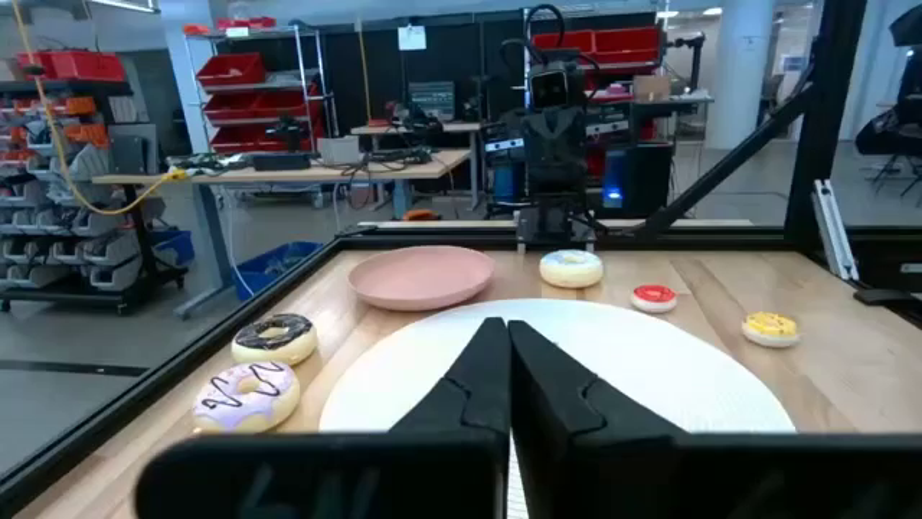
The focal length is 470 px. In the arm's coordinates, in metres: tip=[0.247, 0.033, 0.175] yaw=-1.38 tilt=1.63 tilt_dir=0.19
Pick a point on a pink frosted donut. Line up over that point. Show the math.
Pink frosted donut: at (248, 398)
Spot straight below the gripper: below the image
Offset right in the image ≈ -0.185 m
Offset up in the image ≈ 0.219 m
Image right, in the arm's axes = (cos(yaw), sin(yaw)) = (cos(-1.38), sin(-1.38)) = (0.190, -0.982)
Image up, in the arm's axes = (-sin(yaw), cos(yaw)) = (0.982, 0.190)
Move = offset right * image right + offset up * image up = -0.185 * (0.190, -0.982) + 0.219 * (0.982, 0.190) = (0.180, 0.223) m
Goal = tip + move = (0.247, 0.033) + (0.180, 0.223) = (0.427, 0.256) m
Distance to move = sqrt(0.180^2 + 0.223^2) = 0.287 m
Lined up to begin with (within 0.02 m)? 0.287 >= 0.02, so no
